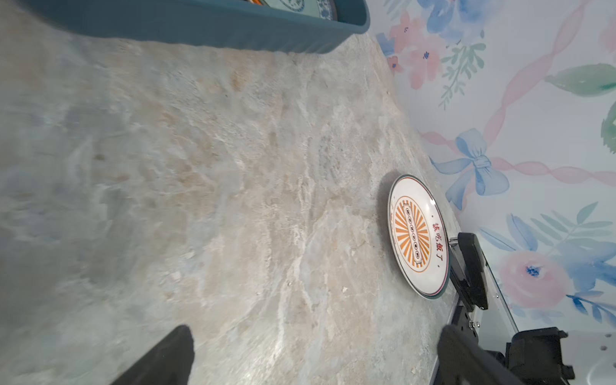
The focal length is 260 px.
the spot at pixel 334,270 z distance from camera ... 283 millimetres
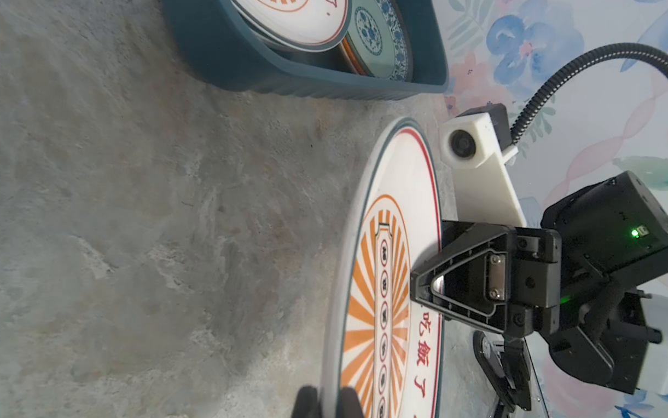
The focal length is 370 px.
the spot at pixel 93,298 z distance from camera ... 183 millimetres
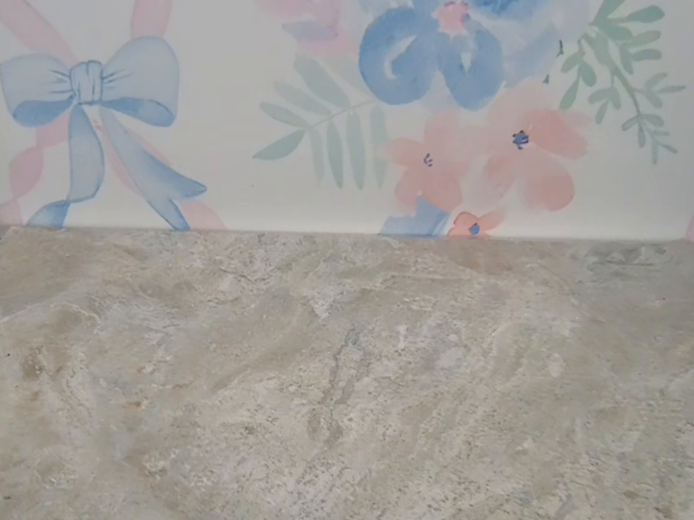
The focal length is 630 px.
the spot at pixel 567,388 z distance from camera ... 357 millimetres
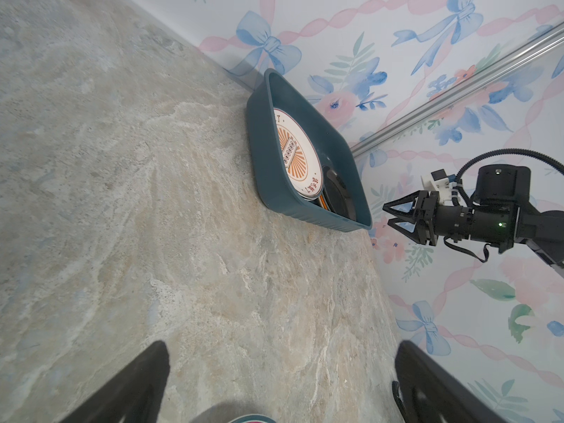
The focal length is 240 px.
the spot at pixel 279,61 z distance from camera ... 491 millimetres
